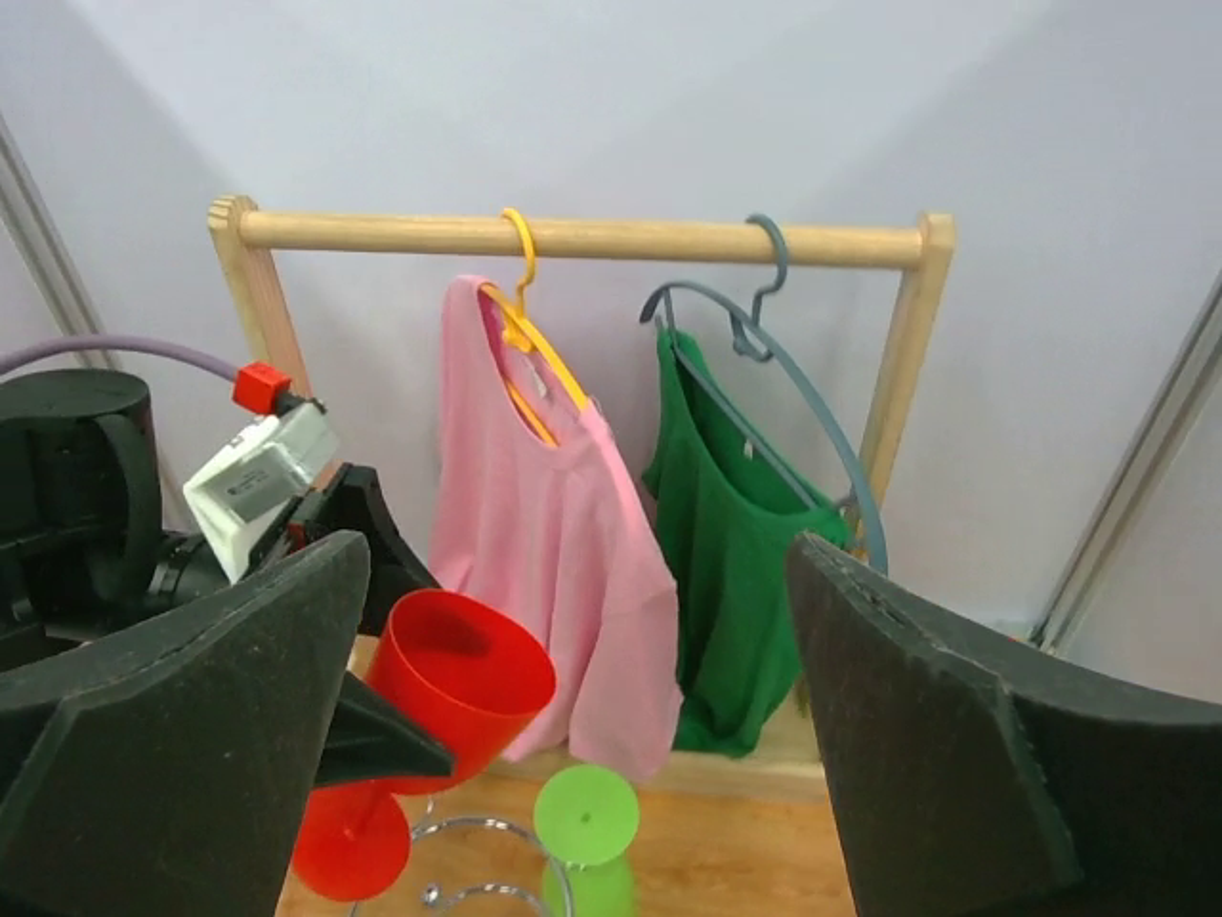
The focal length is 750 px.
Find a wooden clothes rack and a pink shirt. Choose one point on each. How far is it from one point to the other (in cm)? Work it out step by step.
Wooden clothes rack: at (249, 234), depth ≈ 55.8 cm
Pink shirt: at (541, 530), depth ≈ 64.1 cm
Gap in the image plane ≈ 31.6 cm
Depth gap = 64.1 − 55.8 = 8.3 cm
Total distance = √(gap in the image plane² + depth gap²) = √(31.6² + 8.3²) = 32.7 cm
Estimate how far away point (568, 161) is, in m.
0.693
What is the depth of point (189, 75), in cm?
69.3
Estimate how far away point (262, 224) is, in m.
0.554
